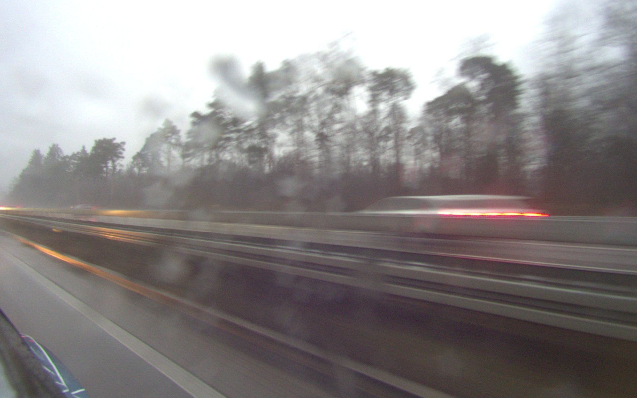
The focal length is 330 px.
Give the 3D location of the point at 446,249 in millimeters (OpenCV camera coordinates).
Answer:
(1393, 530, 3478)

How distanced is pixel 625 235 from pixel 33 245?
52.1ft

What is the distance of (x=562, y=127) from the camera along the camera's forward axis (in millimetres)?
8260

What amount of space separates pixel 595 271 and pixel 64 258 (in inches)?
448

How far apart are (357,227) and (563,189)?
722 centimetres

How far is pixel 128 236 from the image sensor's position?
836 centimetres

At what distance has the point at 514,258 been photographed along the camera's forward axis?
125 inches

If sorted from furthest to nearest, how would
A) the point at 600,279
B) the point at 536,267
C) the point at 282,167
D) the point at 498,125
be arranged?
the point at 282,167 > the point at 498,125 > the point at 536,267 > the point at 600,279

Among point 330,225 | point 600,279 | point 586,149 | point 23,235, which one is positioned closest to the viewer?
point 600,279

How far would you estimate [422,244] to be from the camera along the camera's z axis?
3.55 m

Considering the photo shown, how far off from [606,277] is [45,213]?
21.8m

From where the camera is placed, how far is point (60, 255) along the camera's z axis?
9.43 metres

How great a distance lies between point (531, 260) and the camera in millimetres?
3209

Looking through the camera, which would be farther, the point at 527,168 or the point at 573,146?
the point at 527,168

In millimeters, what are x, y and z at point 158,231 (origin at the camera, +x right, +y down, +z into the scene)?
(-4232, 892, 9041)

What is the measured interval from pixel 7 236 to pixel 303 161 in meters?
38.1

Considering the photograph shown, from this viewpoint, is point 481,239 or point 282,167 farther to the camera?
point 282,167

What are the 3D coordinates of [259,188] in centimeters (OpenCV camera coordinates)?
(-834, -143, 5122)

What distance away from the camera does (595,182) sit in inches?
308

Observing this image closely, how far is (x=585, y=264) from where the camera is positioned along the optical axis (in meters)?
3.00

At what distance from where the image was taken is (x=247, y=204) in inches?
2000

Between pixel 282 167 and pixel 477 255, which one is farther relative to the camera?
pixel 282 167

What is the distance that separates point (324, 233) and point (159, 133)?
8039cm
